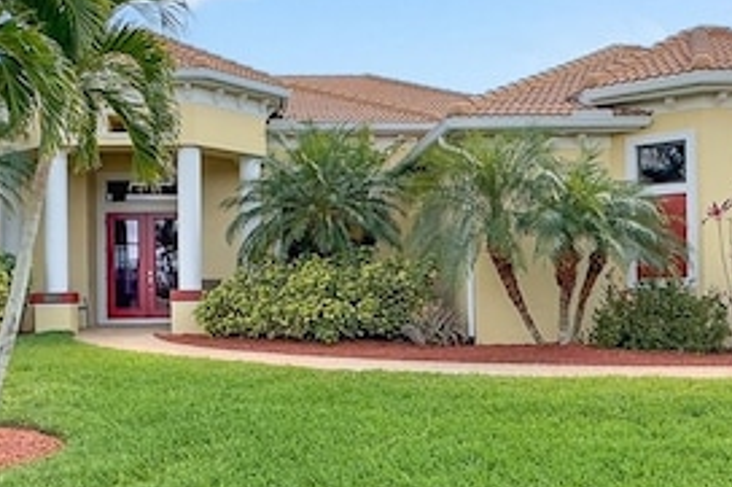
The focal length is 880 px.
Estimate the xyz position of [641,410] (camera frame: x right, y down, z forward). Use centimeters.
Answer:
(264, 164, 886)

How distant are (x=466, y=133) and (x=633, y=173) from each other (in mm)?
2866

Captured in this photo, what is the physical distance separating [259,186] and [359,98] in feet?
35.4

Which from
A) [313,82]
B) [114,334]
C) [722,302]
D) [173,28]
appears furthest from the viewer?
[313,82]

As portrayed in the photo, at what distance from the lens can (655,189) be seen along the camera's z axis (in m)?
15.0

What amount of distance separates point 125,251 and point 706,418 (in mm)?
14762

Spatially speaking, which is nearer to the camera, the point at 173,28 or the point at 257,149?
the point at 173,28

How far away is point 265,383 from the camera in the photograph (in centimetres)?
1037

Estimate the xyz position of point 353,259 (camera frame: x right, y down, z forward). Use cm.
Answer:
(-27, 31, 1592)

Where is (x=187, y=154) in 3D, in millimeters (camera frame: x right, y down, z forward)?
(-3486, -1697, 16868)

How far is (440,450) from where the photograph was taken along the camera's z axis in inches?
283

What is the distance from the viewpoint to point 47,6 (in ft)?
23.5

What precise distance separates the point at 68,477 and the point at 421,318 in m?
9.39

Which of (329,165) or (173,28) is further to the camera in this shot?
(329,165)

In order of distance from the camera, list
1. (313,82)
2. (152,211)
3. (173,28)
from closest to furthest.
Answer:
(173,28)
(152,211)
(313,82)

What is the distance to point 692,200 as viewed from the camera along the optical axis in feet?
48.3

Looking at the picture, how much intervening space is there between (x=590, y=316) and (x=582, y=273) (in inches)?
42.2

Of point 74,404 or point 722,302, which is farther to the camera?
point 722,302

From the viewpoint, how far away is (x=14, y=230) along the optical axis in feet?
57.1

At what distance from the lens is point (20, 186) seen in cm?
1640

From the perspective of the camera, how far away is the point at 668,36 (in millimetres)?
17734

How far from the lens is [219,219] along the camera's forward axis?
65.9ft

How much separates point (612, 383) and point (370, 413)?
10.6ft
